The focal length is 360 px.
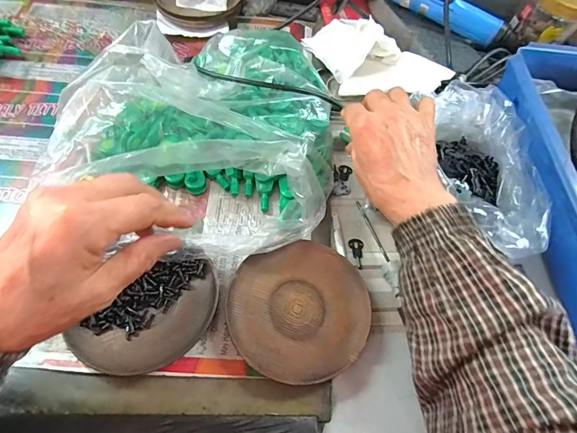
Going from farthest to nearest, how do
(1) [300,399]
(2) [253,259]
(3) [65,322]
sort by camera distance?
(2) [253,259] → (1) [300,399] → (3) [65,322]

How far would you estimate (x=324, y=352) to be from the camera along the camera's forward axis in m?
0.283

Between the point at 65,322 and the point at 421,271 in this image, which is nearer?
the point at 65,322

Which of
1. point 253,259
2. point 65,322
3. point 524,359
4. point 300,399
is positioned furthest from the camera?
point 253,259

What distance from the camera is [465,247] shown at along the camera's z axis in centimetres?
24.2

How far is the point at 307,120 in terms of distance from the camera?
38.2cm

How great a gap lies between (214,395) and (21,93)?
1.282 ft

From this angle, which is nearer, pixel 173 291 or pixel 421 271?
pixel 421 271

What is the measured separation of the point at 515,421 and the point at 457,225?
0.397 ft

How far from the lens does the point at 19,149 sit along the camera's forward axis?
1.220 feet

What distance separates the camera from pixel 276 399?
0.277m

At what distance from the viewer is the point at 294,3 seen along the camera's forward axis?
0.528m

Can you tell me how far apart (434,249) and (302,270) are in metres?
0.114

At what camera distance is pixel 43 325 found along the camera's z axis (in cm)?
18.2

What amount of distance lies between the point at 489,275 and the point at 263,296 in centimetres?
16.8

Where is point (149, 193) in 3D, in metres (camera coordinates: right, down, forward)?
(-0.082, -0.014, 0.215)

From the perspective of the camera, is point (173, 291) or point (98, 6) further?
point (98, 6)

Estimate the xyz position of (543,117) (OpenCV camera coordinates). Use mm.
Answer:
(250, -97, 356)

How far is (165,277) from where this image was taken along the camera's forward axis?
30.1 centimetres

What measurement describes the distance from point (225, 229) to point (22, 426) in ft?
0.666

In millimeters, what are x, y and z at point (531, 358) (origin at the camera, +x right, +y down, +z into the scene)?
(147, 86, 219)

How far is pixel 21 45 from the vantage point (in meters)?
0.446

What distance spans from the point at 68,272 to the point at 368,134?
22.6 cm
